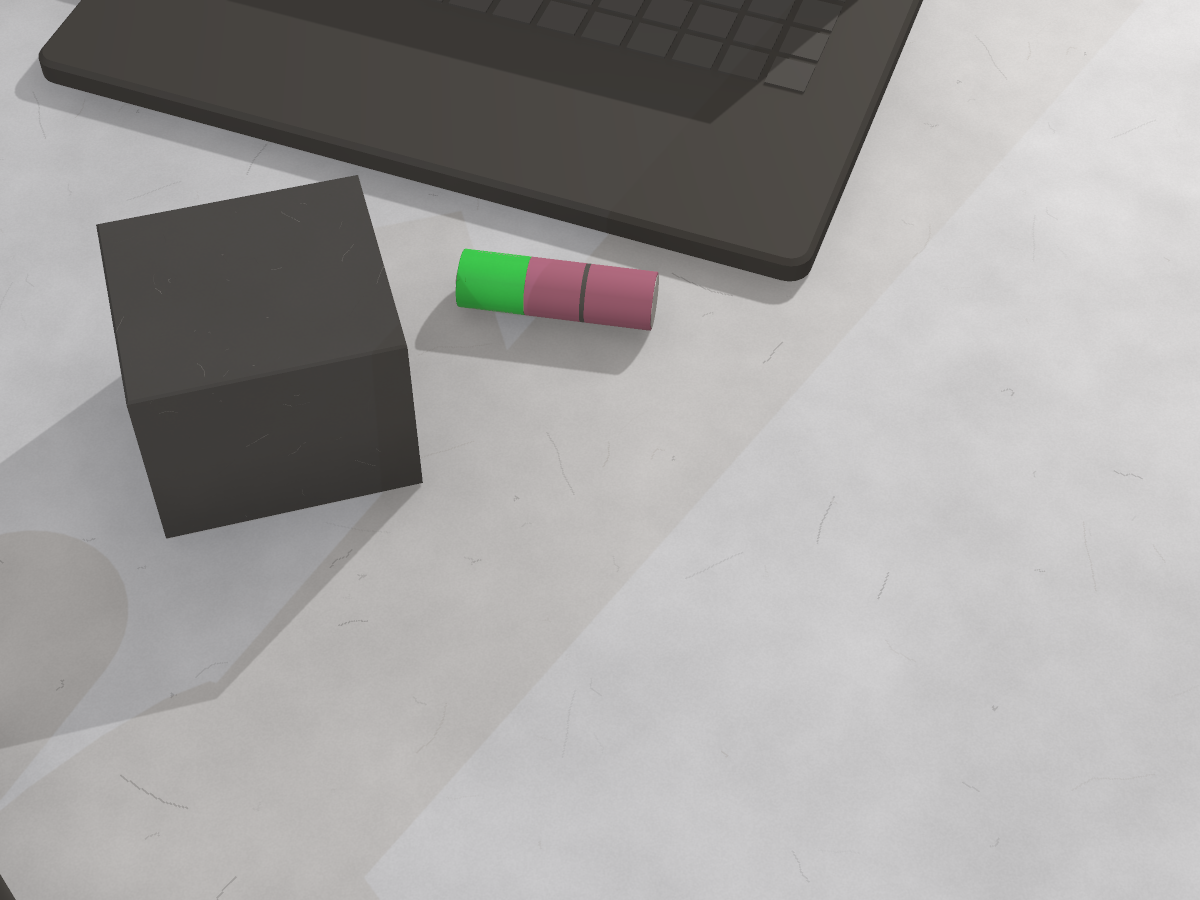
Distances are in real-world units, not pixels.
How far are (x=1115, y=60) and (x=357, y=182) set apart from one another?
0.328 metres

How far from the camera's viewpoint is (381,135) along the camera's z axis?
0.745 m

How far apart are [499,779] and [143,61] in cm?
34.2

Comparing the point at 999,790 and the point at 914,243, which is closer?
the point at 999,790

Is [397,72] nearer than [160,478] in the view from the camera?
No

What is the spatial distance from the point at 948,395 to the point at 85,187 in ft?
1.088

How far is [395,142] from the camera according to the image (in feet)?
2.437

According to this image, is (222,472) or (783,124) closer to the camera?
(222,472)

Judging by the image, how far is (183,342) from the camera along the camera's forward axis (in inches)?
23.76

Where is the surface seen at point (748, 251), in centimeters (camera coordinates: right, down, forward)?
(5.4, -7.2, 71.0)

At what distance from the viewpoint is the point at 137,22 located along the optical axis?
30.88 inches

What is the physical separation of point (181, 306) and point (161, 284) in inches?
0.47

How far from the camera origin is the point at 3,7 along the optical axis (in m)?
0.808

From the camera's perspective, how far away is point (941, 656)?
2.030 feet

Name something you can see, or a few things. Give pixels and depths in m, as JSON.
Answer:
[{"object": "battery", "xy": [557, 289], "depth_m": 0.689}]

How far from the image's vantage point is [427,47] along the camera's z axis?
0.776 m

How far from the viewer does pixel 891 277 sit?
28.25 inches

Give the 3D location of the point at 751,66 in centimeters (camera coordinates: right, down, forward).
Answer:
(5.9, -15.0, 76.8)
